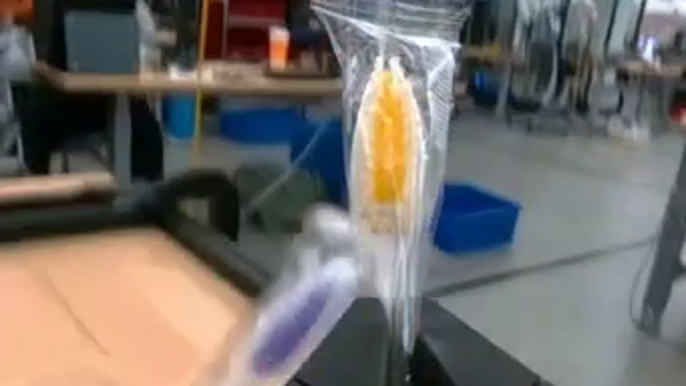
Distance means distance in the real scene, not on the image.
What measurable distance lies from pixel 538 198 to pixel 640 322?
5.417 feet

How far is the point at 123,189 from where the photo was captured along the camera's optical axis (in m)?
0.61

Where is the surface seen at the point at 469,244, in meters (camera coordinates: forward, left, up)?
(3.009, -0.584, -0.239)

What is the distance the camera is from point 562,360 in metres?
2.16

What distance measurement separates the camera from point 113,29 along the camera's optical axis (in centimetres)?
202.1

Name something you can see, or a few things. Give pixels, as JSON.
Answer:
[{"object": "clear wrapper", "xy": [385, 129]}]

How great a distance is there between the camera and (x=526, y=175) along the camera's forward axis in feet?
15.14

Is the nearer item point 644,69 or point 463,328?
point 463,328

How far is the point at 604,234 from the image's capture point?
11.654ft

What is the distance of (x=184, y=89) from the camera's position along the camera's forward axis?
2.13 m

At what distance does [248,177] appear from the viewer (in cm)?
313.2

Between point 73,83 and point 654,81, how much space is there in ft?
15.83

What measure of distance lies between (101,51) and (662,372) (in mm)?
2095

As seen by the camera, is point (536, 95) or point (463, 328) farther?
point (536, 95)

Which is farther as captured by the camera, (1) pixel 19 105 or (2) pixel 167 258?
(1) pixel 19 105

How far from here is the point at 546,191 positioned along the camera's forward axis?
4.26 m

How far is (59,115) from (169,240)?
72.98 inches

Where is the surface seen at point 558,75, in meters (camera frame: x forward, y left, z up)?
(5.503, -1.804, 0.985)
